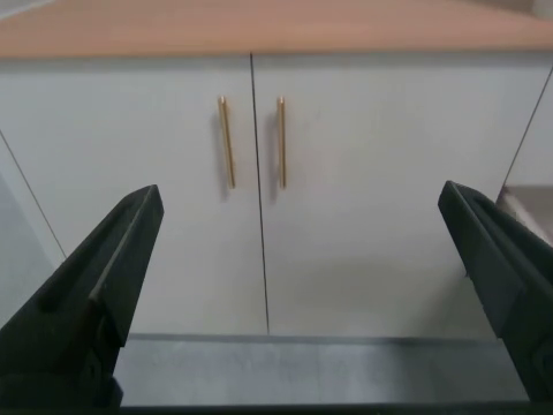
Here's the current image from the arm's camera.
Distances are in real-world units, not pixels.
Compute the norm of the vector from the spot at pixel (x=519, y=16) to the spot at pixel (x=342, y=236). Tell me briefly.
Answer: They're about 44.0 cm apart.
i need the depth for the spot at pixel (x=63, y=153)
Tell me briefly.
Answer: Roughly 59.7 cm.
Please tell me the depth of the spot at pixel (x=519, y=16) as seen from the camera. Tell me briefly.
Answer: 55.5 cm from the camera.
How far does the camera sit from the spot at pixel (x=452, y=284)? Tell me briefly.
Answer: The camera is 77.9 cm from the spot at pixel (x=452, y=284).
Work out how far the spot at pixel (x=278, y=231) is from the camera's viewpoint. Tell me briefly.
Answer: It's about 69.7 cm away.
